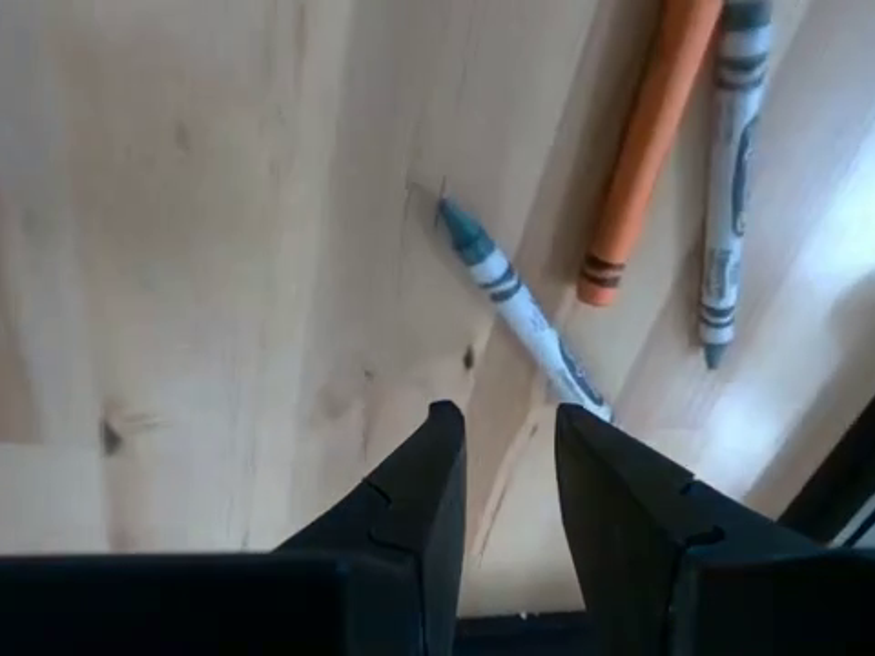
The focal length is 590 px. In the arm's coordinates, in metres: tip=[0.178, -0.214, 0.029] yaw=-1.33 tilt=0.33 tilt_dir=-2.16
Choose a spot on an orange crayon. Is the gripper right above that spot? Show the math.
Orange crayon: pixel (627, 188)
Spot straight below the gripper: (469, 308)
Gap right in the image ~ 0.032 m
Gap up in the image ~ 0.030 m
Image right, in the arm's axes = (cos(yaw), sin(yaw)) = (cos(-1.33), sin(-1.33)) = (0.238, -0.971)
Image up, in the arm's axes = (-sin(yaw), cos(yaw)) = (0.971, 0.238)
Move = gap right * image right + gap up * image up = 0.032 * (0.238, -0.971) + 0.030 * (0.971, 0.238) = (0.037, -0.024) m
Target = tip + move = (0.178, -0.214) + (0.037, -0.024) = (0.215, -0.238) m
Distance to move = sqrt(0.037**2 + (-0.024)**2) = 0.044 m
Lined up (within 0.02 m)? 0.044 >= 0.02, so no
